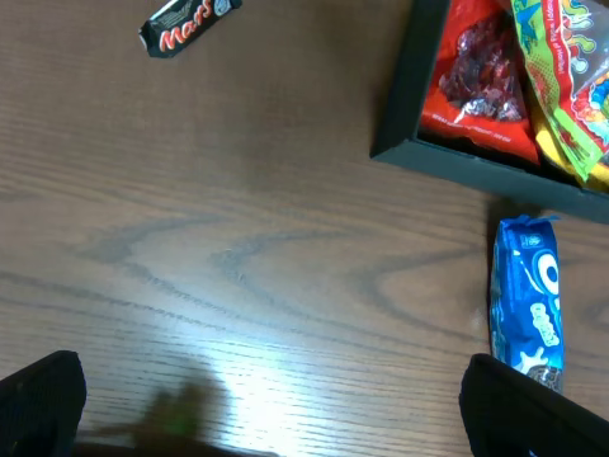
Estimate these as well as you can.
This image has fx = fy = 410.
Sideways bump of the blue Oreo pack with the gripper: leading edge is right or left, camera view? right
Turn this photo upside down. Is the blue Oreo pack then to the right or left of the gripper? left
